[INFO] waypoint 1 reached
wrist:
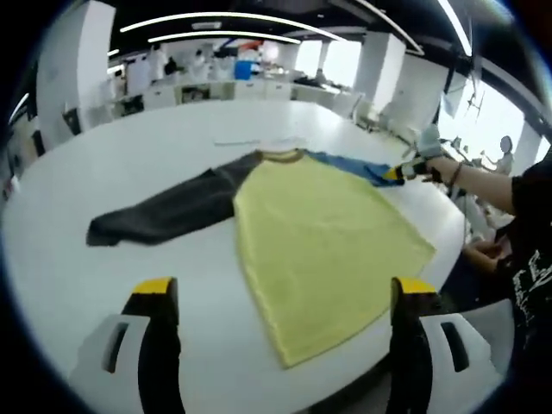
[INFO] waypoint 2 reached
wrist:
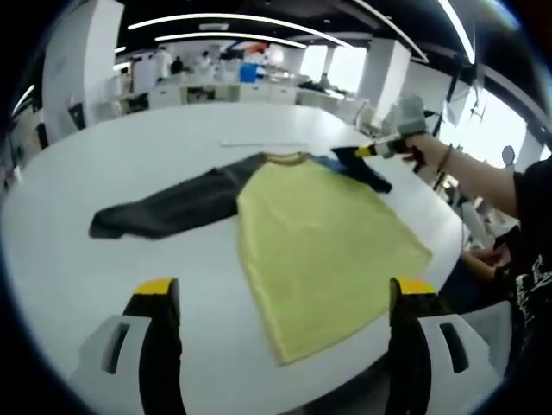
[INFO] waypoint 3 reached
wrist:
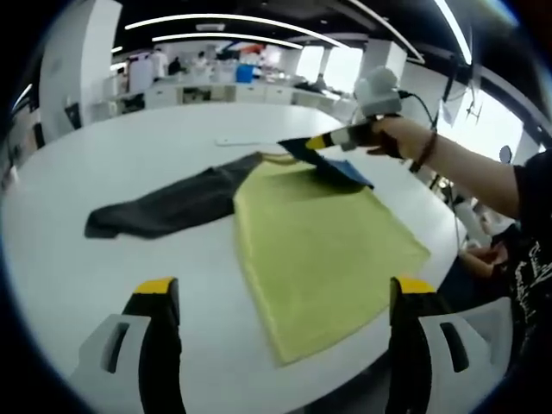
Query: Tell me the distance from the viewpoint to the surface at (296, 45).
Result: 4159 millimeters
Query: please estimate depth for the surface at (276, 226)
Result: 290 millimeters
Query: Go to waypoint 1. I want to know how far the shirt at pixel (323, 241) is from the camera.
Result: 280 millimeters
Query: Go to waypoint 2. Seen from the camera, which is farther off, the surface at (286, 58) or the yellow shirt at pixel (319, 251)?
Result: the surface at (286, 58)
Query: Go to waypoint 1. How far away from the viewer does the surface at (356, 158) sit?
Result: 546 millimeters
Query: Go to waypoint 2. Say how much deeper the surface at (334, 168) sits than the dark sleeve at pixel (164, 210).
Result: 207 millimeters
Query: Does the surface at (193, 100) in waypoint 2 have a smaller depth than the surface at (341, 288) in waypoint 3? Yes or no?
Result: no
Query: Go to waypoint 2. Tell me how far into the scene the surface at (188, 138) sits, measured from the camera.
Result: 485 millimeters
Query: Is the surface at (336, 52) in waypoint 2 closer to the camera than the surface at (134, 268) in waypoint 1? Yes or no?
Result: no
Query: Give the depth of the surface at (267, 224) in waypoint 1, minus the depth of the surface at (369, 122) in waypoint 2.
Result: -2976 millimeters
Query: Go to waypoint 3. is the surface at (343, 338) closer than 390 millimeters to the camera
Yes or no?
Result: yes
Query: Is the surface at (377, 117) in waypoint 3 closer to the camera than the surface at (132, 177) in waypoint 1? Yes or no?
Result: yes
